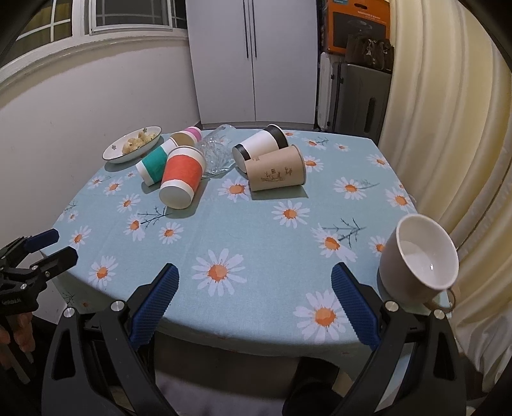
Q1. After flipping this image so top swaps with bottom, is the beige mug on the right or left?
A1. right

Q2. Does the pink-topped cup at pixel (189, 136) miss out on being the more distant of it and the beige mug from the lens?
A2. no

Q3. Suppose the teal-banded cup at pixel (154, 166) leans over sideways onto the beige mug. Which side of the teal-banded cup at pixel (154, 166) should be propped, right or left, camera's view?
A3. right

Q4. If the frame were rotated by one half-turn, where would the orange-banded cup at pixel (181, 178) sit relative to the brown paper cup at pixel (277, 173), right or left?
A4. right

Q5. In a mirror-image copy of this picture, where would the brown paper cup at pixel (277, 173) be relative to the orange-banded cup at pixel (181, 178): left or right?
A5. left

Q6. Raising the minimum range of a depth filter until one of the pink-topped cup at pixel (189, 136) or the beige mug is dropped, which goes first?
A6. the beige mug

